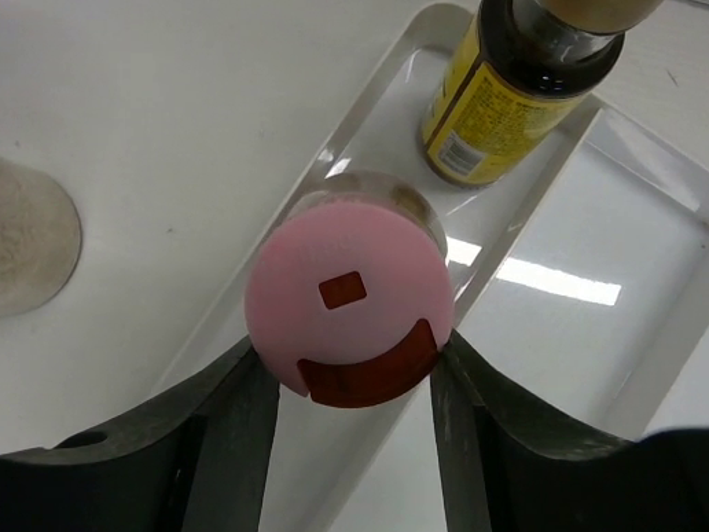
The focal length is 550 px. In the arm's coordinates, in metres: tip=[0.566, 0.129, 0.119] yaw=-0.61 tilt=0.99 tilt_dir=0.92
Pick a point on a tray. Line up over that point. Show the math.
Tray: pixel (621, 281)
Going straight down, the gripper lands at: (356, 335)
Offset right in the picture ≈ 0.117 m
Offset up in the picture ≈ 0.021 m
Picture right, in the arm's axes = (cos(yaw), sin(yaw)) = (cos(-0.61), sin(-0.61)) = (0.820, -0.573)
Picture up, in the arm's axes = (-sin(yaw), cos(yaw)) = (0.573, 0.820)
Move = offset right × picture right + offset up × picture up = 0.117 × (0.820, -0.573) + 0.021 × (0.573, 0.820) = (0.108, -0.050) m
New position = tip + move = (0.566, 0.129) + (0.108, -0.050) = (0.674, 0.079) m
Length of the move = √(0.108² + (-0.050)²) = 0.119 m
Lined up already (within 0.02 m)? 0.119 ≥ 0.02, so no
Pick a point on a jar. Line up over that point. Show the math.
Jar: pixel (7, 237)
Going straight down, the gripper lands at: (356, 335)
Offset right in the picture ≈ -0.118 m
Offset up in the picture ≈ 0.035 m
Picture right, in the arm's axes = (cos(yaw), sin(yaw)) = (cos(-0.61), sin(-0.61)) = (0.820, -0.573)
Picture up, in the arm's axes = (-sin(yaw), cos(yaw)) = (0.573, 0.820)
Move = offset right × picture right + offset up × picture up = -0.118 × (0.820, -0.573) + 0.035 × (0.573, 0.820) = (-0.077, 0.096) m
New position = tip + move = (0.566, 0.129) + (-0.077, 0.096) = (0.489, 0.225) m
Length of the move = √((-0.077)² + 0.096²) = 0.123 m
Lined up already (within 0.02 m)? 0.123 ≥ 0.02, so no
